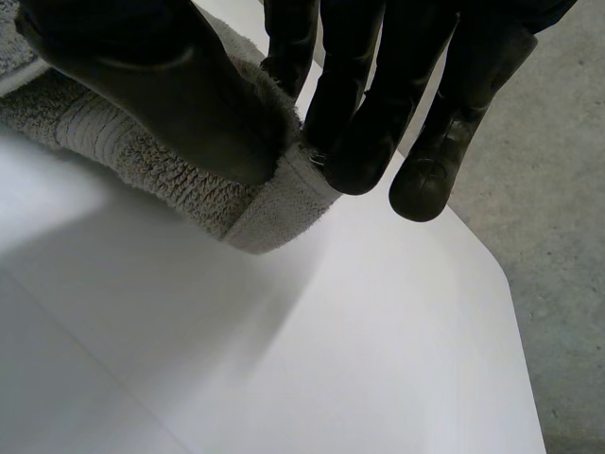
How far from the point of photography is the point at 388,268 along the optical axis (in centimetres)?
32.4

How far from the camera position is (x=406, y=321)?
0.968 feet

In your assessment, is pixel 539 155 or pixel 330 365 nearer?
pixel 330 365

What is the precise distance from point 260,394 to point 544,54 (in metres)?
0.553

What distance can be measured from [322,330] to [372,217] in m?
0.169

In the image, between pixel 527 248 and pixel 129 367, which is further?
pixel 527 248

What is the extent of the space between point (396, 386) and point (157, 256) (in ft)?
0.558

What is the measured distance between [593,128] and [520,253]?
0.685 ft

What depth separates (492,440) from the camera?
0.282m

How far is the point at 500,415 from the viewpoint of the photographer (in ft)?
1.034

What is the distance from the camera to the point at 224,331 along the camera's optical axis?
17.7cm

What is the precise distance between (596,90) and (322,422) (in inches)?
21.69

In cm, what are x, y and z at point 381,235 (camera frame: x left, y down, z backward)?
(-7.8, 1.1, -35.3)

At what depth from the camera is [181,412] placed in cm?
14.4

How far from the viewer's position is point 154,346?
0.151 metres

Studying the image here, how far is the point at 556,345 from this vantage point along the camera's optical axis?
0.642 meters

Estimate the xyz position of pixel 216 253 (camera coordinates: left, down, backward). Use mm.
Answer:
(45, 16, -202)

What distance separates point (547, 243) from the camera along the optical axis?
57.9cm

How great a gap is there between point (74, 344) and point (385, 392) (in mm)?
176

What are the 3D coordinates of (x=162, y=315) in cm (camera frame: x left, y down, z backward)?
(5.9, 4.0, -16.1)

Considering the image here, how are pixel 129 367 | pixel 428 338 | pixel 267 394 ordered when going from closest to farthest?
1. pixel 129 367
2. pixel 267 394
3. pixel 428 338

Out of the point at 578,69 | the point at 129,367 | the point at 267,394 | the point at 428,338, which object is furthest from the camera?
the point at 578,69

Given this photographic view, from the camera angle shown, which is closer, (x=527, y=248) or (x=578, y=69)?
(x=578, y=69)
